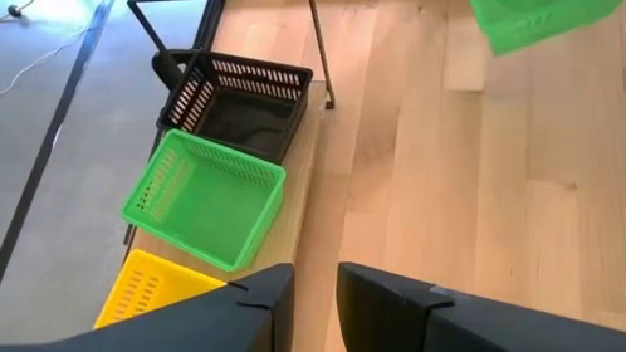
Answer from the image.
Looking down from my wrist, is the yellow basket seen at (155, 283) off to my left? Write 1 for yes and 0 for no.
1
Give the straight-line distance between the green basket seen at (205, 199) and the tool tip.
around 39.3 cm
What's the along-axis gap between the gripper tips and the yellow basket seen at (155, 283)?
around 29.8 cm
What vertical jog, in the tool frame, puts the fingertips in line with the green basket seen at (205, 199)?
9.2 cm down
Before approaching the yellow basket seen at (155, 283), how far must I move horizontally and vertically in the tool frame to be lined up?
14.5 cm left / 16.6 cm down
